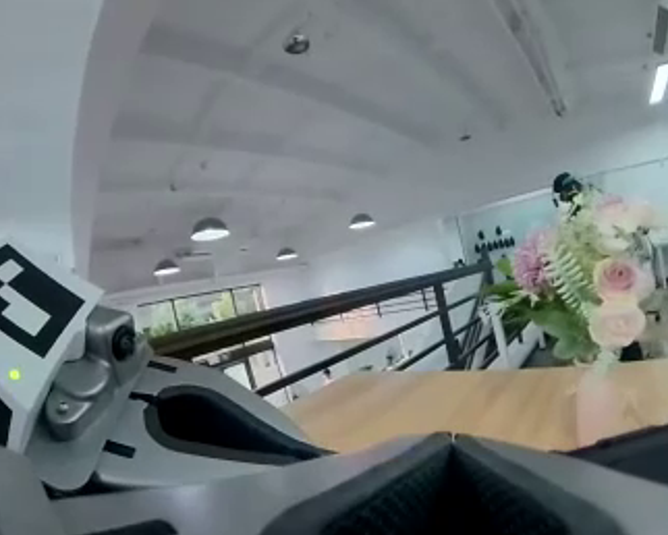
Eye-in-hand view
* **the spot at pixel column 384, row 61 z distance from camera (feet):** 12
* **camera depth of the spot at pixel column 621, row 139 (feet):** 11
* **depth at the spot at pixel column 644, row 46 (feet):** 7
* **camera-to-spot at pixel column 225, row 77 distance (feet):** 12
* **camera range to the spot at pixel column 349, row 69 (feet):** 12
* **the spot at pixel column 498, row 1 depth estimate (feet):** 7
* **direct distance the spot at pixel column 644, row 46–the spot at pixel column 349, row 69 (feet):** 13
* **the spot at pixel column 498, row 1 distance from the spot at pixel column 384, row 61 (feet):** 5
